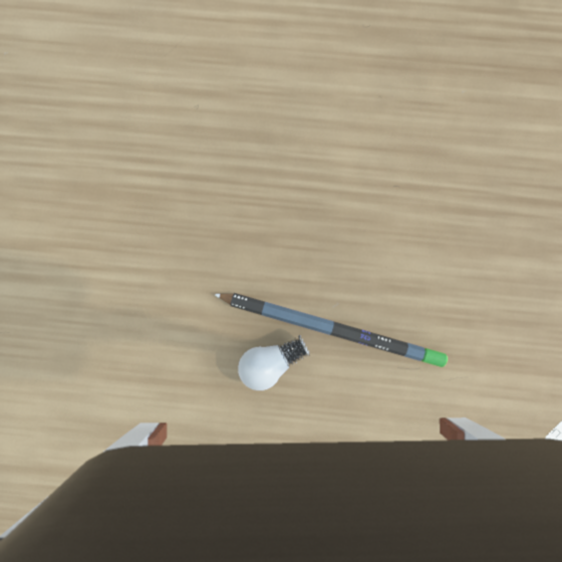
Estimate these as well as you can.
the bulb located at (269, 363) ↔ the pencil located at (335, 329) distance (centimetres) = 3.8
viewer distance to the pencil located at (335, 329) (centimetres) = 22.0
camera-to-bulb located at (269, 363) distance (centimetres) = 20.9
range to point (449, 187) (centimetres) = 22.6
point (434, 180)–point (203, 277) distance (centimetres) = 12.8
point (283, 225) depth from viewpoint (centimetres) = 22.8
